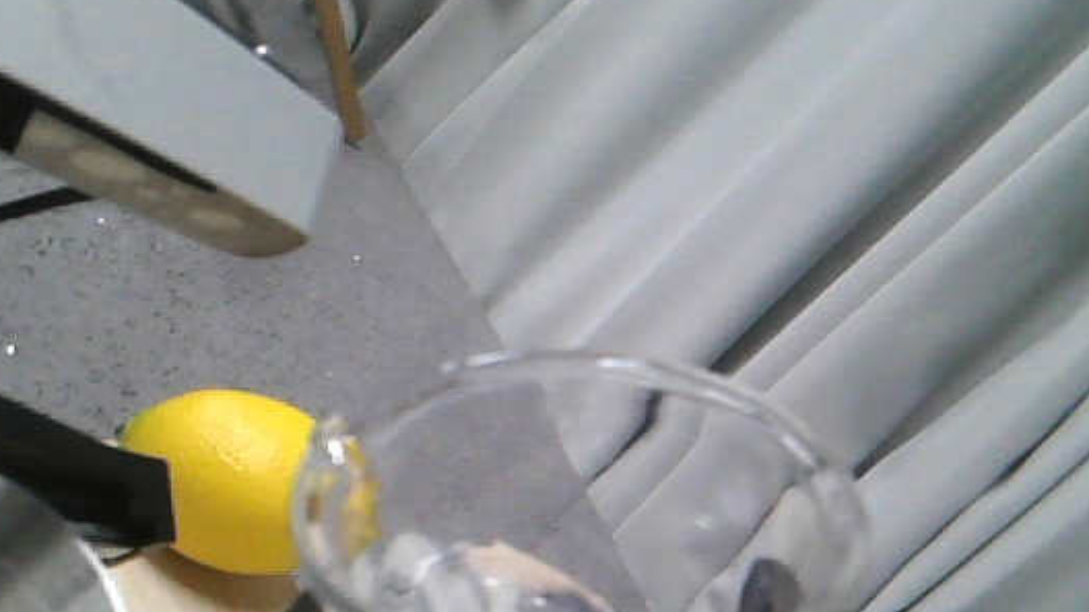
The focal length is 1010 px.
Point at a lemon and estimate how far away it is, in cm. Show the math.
Location: (229, 446)
Edge pixels: (201, 560), (221, 391)
Span in the image = √((221 − 201)² + (560 − 391)²) = 170 px
Physical span ≈ 6.2 cm
Depth = focal length × physical span ÷ span in the image = 1010 × 6.2 ÷ 170 = 36.8 cm
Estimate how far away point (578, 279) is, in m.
0.811
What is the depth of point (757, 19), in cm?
76.8
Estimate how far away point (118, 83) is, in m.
0.119
